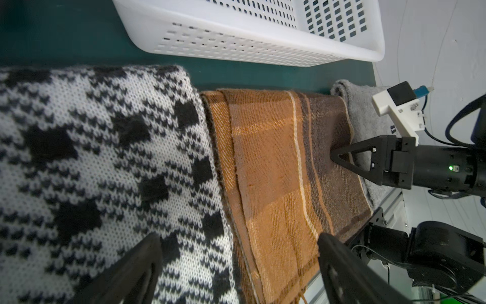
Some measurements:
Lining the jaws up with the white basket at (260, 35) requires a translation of 1.2cm right and 10.0cm up.
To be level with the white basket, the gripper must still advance 6.3cm.
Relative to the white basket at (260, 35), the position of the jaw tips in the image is lower.
